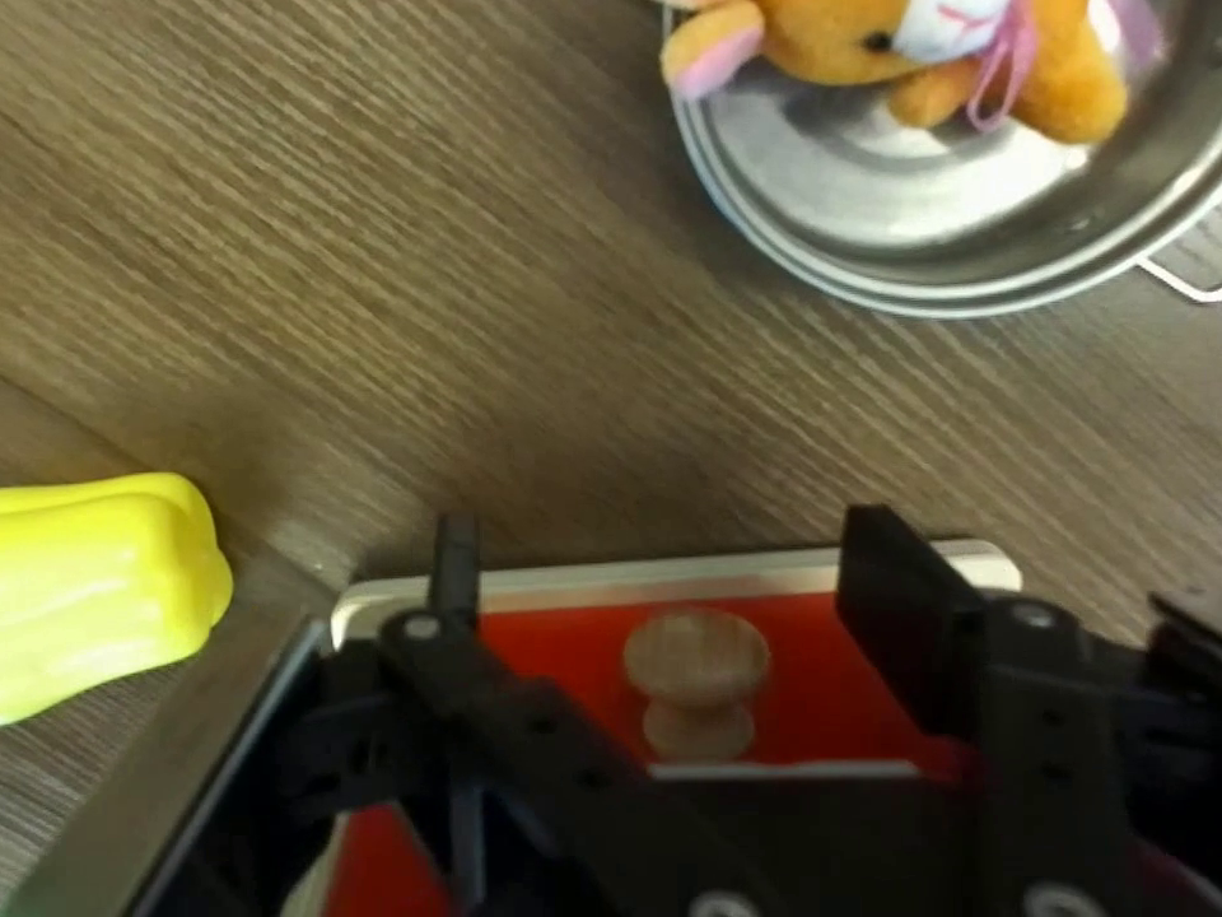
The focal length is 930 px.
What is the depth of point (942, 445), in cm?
20.2
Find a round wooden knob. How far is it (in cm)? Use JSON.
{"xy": [696, 659], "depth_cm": 17.5}
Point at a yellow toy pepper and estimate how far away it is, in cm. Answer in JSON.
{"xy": [63, 594], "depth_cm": 18.6}
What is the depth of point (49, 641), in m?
0.188
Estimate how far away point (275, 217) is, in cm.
19.8
